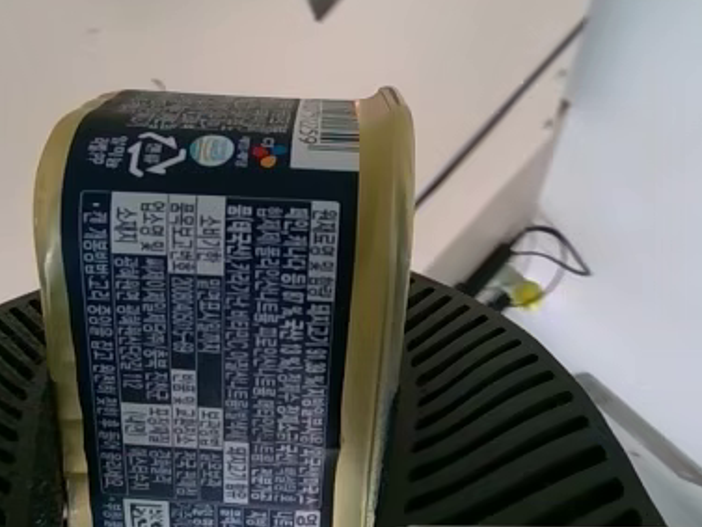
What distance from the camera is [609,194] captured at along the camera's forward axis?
3.098 ft

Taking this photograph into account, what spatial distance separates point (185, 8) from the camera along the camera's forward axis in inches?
9.68

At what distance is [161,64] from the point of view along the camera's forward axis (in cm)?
25.7

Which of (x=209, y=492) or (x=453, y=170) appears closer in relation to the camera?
(x=209, y=492)

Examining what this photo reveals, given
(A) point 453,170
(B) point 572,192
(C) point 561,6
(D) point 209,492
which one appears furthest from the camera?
(B) point 572,192

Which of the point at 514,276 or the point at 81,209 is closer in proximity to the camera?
the point at 81,209

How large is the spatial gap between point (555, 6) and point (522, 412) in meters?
0.542

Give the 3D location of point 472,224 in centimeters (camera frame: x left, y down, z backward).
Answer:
(-15.6, -5.1, -97.0)

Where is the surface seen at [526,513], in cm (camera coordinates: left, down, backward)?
(-1.9, 2.7, -8.0)

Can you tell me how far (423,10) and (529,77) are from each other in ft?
0.956

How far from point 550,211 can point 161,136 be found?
1.039m

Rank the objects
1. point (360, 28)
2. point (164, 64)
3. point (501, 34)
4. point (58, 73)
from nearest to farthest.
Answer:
point (58, 73) < point (164, 64) < point (360, 28) < point (501, 34)

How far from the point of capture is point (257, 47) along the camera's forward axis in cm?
29.8

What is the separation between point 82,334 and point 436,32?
37.5cm

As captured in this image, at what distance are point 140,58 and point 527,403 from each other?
0.650ft

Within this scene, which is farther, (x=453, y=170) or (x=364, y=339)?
(x=453, y=170)

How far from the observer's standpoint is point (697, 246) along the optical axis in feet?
2.966

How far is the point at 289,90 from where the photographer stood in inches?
13.51

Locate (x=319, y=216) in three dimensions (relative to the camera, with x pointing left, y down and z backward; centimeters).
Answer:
(0.4, -0.6, -9.2)

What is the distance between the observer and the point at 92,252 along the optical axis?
0.303 feet

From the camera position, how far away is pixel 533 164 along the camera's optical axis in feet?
3.227

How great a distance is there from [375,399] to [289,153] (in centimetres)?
3.5

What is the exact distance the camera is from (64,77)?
0.223 meters
